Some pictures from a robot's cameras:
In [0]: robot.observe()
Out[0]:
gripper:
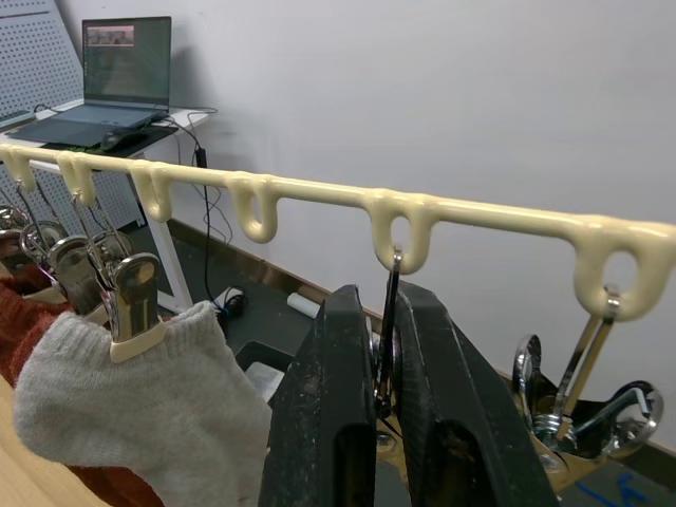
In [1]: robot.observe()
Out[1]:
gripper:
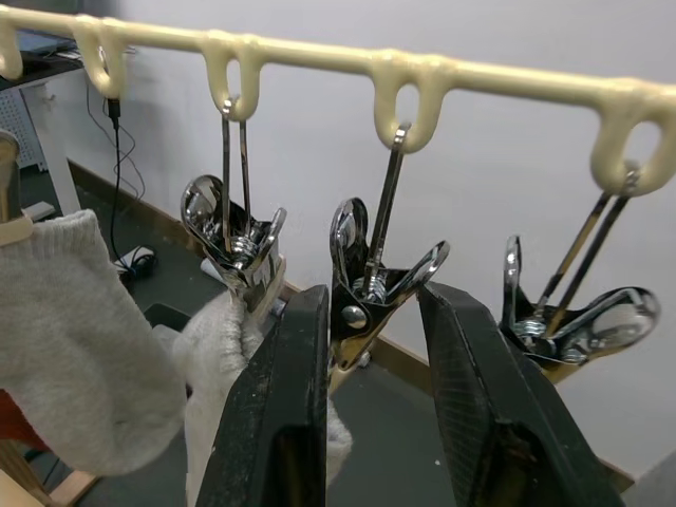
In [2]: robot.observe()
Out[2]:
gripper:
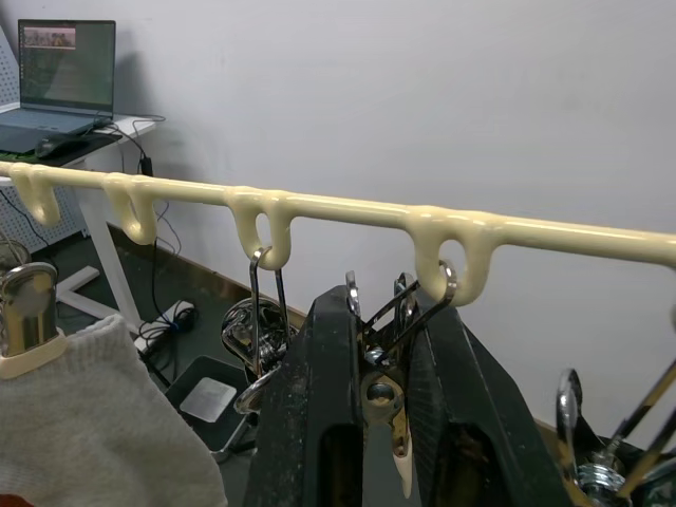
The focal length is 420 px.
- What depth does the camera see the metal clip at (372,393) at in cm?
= 8.8
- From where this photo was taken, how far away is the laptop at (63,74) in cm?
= 105.0
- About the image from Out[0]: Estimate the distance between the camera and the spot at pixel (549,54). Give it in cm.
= 61.1
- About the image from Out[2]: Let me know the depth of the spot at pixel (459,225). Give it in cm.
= 6.9
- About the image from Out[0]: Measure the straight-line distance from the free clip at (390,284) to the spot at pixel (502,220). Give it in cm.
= 2.7
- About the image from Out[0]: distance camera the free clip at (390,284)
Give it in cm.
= 9.1
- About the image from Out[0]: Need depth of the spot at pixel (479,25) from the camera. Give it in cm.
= 64.8
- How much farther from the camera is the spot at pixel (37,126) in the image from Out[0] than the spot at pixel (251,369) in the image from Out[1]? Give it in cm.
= 98.0
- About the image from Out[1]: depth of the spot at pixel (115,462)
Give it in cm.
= 23.0
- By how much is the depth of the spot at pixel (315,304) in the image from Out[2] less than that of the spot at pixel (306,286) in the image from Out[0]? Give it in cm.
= 116.2
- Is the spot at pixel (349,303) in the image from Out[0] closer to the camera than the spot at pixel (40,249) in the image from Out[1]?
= yes
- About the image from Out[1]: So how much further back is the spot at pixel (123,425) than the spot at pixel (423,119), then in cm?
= 12.6
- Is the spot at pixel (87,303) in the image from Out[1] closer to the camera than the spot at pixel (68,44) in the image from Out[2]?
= yes
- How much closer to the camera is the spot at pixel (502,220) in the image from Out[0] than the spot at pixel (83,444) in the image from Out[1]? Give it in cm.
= 12.6
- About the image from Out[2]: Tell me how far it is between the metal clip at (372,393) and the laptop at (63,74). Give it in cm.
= 129.2
